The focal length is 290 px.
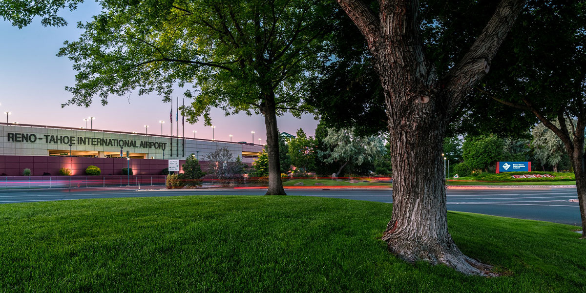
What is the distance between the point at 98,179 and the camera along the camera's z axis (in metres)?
36.4

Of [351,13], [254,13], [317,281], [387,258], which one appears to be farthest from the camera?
[254,13]

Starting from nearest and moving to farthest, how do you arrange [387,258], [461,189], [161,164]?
[387,258] < [461,189] < [161,164]

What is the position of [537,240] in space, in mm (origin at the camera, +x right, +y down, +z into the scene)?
(5947, 2287, 7043)

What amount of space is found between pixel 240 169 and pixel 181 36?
20.8m

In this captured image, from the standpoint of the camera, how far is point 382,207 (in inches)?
385

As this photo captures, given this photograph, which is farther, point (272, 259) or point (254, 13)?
point (254, 13)

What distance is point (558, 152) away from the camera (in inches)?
1705

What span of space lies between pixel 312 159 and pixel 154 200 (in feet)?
114

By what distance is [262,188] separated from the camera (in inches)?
1196

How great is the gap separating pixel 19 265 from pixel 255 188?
90.9 feet

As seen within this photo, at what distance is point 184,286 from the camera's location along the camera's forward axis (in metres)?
3.21

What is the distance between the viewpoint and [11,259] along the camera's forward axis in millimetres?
3695

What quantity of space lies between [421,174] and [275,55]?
11.7 m

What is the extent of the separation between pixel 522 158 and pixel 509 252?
198 feet

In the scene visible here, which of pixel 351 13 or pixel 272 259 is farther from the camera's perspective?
pixel 351 13

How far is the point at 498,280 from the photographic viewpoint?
394 cm

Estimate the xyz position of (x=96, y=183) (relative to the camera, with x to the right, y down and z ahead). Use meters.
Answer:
(-23.73, 4.46, 35.03)

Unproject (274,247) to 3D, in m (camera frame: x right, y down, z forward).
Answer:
(-0.29, 1.56, 4.48)

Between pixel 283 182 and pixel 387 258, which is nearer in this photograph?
pixel 387 258

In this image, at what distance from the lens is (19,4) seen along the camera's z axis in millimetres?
7867

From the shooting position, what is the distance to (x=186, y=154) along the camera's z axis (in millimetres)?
66250

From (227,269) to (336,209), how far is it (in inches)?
206
